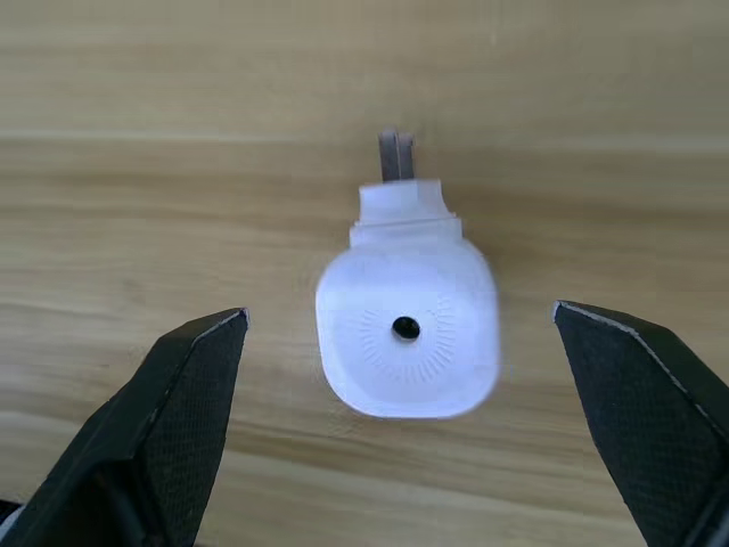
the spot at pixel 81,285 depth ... 0.20 m.
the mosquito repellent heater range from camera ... 0.12 m.
